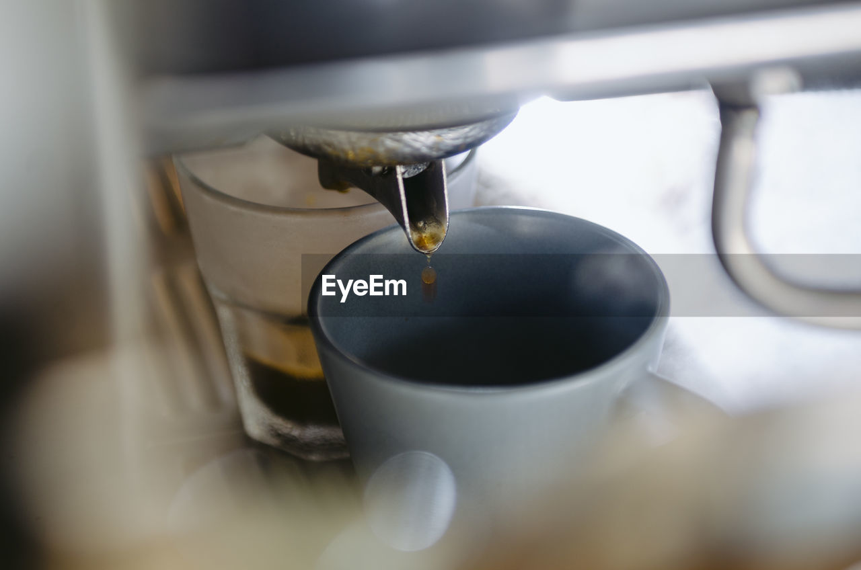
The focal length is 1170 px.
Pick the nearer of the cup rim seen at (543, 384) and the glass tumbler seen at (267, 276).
I'd say the cup rim.
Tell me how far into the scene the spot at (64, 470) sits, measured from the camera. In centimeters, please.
32.5 cm or so.
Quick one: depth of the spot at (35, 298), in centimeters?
Close to 23.9 cm.
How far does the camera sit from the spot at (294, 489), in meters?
Around 0.345 m.
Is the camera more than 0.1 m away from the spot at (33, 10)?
yes
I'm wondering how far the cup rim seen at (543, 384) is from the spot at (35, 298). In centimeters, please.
10.6 cm or so.
